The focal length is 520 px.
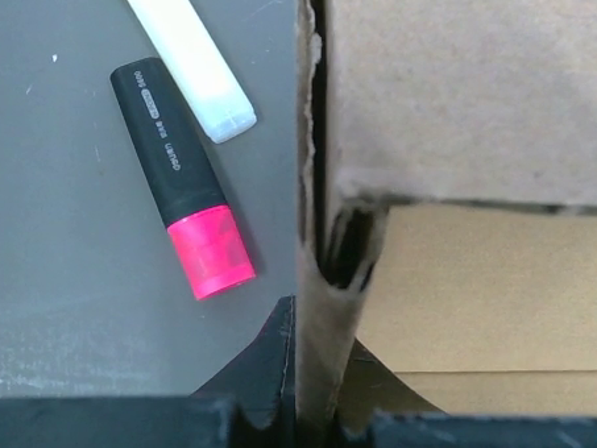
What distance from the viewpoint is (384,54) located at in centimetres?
5.8

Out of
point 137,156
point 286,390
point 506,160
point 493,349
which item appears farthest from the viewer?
point 137,156

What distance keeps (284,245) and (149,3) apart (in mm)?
120

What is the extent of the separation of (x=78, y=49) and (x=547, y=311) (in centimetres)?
22.0

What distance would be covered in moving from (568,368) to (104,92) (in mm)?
235

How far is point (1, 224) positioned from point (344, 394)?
19.0 centimetres

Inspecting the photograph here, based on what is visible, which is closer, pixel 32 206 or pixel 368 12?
pixel 368 12

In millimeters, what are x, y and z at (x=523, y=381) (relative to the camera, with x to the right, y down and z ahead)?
(96, 67, 215)

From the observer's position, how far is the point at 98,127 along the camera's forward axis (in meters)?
0.23

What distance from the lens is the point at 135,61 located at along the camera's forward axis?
233 millimetres

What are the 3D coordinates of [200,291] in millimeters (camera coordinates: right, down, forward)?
(-39, 27, 206)

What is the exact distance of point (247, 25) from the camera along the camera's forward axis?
0.797ft

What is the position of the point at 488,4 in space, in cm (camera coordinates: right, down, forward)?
(2.3, -2.7, 6.3)

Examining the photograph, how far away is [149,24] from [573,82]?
20.7 cm

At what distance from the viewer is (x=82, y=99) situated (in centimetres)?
22.8

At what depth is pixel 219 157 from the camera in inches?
9.03

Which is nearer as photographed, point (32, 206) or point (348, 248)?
point (348, 248)

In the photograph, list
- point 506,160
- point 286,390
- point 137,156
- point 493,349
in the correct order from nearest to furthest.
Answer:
point 506,160
point 286,390
point 493,349
point 137,156

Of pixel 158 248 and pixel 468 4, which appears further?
pixel 158 248

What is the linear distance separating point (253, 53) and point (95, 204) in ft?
0.32

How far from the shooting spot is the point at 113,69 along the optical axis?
9.12 inches

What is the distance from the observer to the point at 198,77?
224 mm

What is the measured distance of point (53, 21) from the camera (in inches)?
9.17
